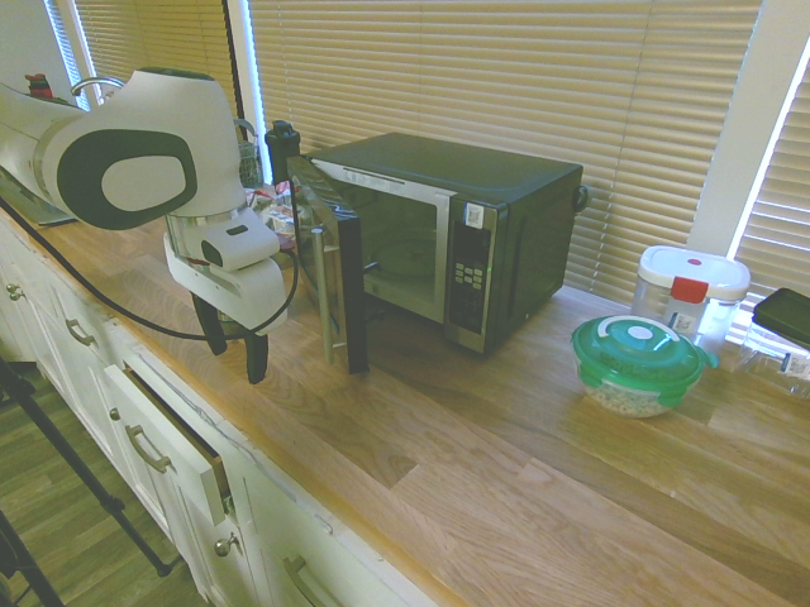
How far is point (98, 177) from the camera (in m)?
0.40
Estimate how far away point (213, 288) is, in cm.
56.5
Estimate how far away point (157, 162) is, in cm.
42.9
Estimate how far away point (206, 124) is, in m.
0.47
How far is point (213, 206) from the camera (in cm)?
50.2
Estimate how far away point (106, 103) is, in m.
0.43
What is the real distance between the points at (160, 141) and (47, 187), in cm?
9.9
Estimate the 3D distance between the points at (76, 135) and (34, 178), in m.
0.07
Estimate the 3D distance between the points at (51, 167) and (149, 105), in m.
0.09
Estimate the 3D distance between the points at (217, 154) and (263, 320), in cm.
16.8
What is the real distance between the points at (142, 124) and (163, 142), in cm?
2.2
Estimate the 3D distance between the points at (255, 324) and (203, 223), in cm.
11.3
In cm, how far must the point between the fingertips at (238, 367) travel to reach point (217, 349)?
4.2
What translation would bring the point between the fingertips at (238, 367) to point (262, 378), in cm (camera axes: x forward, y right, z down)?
-2.7, 3.8, 1.0
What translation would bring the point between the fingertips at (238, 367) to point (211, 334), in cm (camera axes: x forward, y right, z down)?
0.0, -3.4, -4.2
